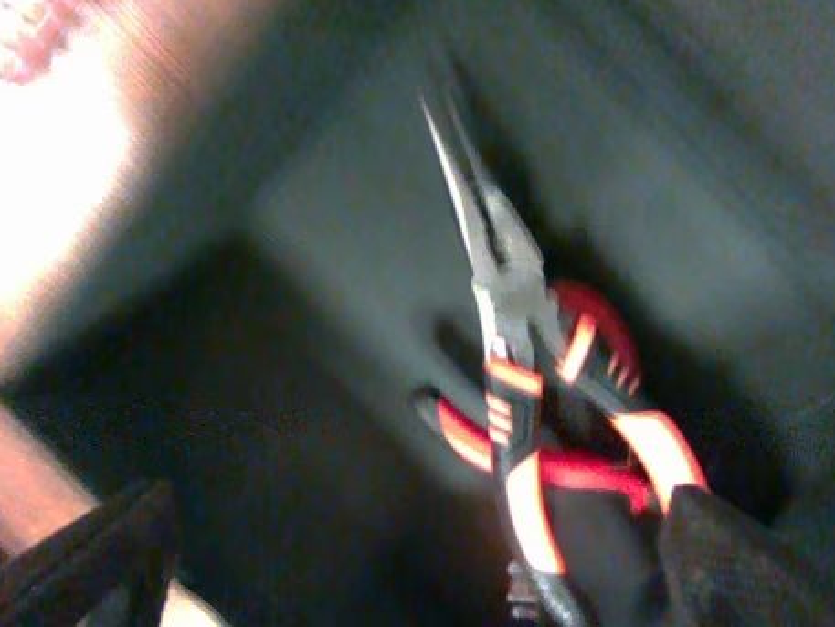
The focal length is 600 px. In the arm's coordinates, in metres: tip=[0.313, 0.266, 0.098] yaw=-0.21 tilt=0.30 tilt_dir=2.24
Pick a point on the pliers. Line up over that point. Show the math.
Pliers: pixel (539, 353)
Where the gripper would land: (485, 350)
Error right in the image ≈ 0.015 m
Error up in the image ≈ 0.000 m
Image right, in the arm's axes = (cos(yaw), sin(yaw)) = (cos(-0.21), sin(-0.21)) = (0.978, -0.208)
Image up, in the arm's axes = (-sin(yaw), cos(yaw)) = (0.208, 0.978)
Move = error right * image right + error up * image up = 0.015 * (0.978, -0.208) + 0.000 * (0.208, 0.978) = (0.015, -0.003) m
Target = tip + move = (0.313, 0.266) + (0.015, -0.003) = (0.328, 0.263) m
Distance to move = sqrt(0.015^2 + (-0.003)^2) = 0.015 m
Lined up before the move (within 0.02 m)? 0.015 < 0.02, so yes
